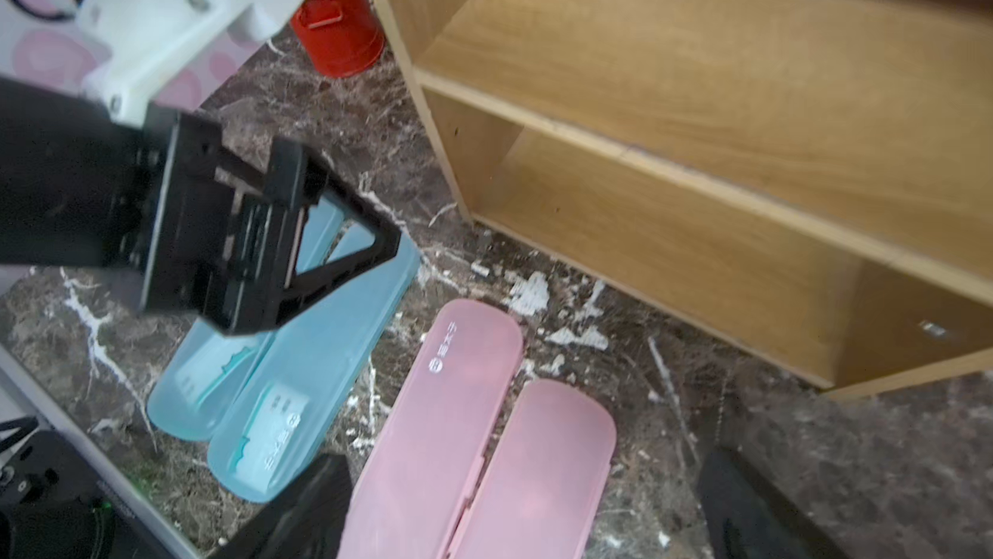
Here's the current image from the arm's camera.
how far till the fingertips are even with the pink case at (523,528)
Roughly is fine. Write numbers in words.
ninety-five millimetres
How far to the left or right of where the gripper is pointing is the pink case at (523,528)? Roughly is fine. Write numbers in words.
right three millimetres
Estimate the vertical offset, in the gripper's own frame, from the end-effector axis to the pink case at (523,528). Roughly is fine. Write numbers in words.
down one hundred eighty-one millimetres
